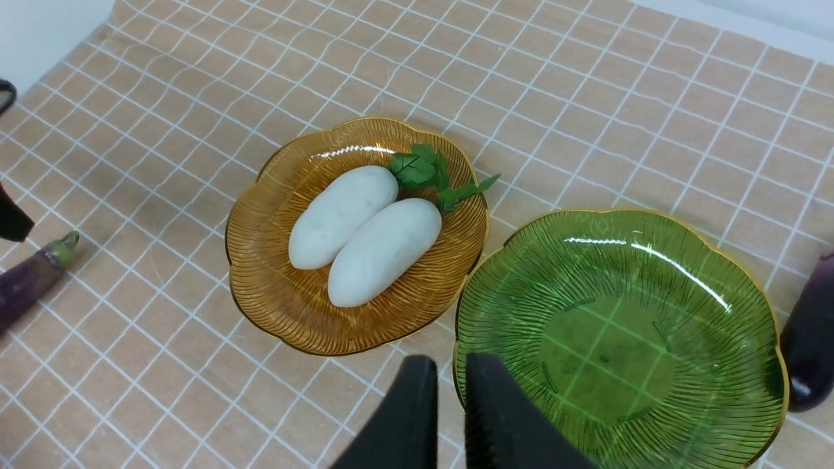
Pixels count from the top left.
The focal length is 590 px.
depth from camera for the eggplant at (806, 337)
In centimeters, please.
43.6cm

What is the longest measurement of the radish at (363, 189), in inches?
4.7in

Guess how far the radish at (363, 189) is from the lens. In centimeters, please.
52.0cm

